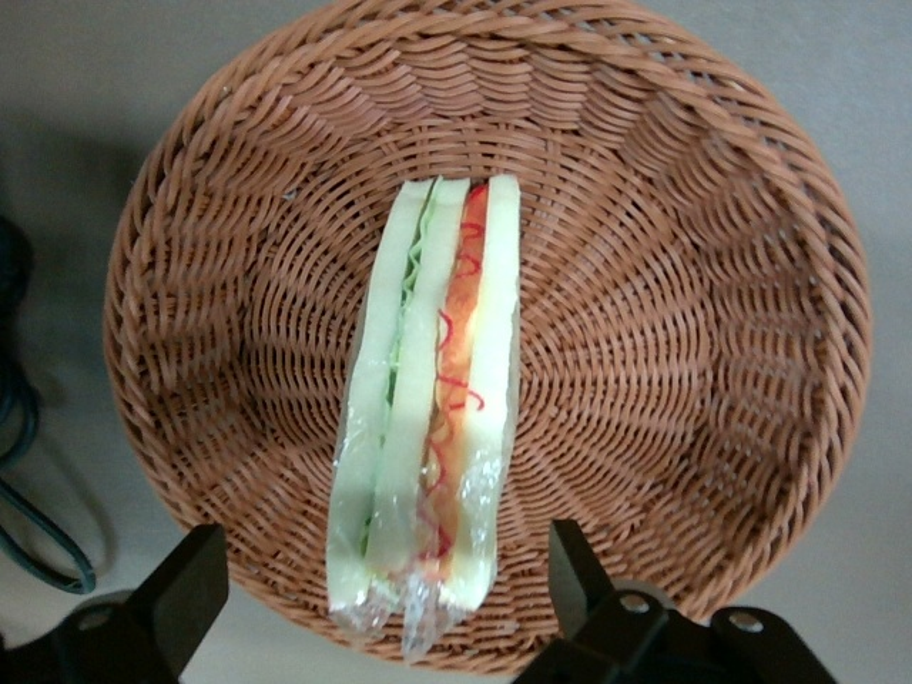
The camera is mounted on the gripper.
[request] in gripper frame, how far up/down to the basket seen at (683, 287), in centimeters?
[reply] up 6.6
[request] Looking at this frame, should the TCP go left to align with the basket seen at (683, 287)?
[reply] no
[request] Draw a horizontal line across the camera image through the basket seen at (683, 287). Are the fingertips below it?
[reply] yes
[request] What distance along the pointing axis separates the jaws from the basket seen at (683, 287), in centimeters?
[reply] 8.1
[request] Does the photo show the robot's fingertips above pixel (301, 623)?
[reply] yes
